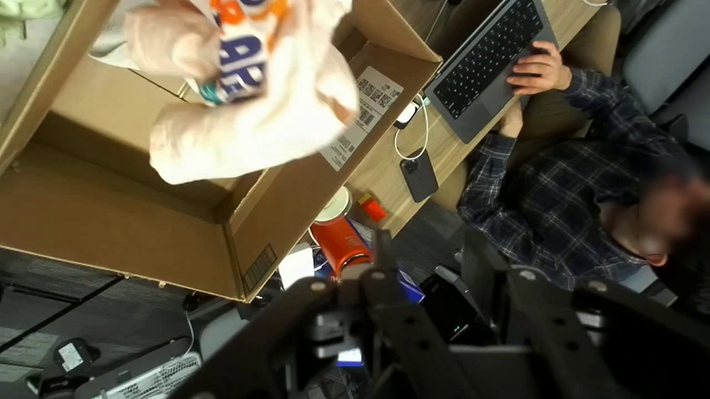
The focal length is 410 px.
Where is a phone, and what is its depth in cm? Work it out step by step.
Location: (417, 170)
Edge pixels: (406, 182), (433, 171)
Apparent size = √((433 − 406)² + (182 − 171)²) = 29 px
Actual size ≈ 7.6 cm
Distance from the camera = focal length × actual size / apparent size = 410 × 7.6 / 29 = 107.4 cm
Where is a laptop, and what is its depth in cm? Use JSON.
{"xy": [469, 90], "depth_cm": 93.0}
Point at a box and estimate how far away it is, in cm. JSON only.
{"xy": [201, 236], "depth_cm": 68.2}
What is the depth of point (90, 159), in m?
0.663
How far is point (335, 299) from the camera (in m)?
0.118
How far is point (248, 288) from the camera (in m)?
0.641
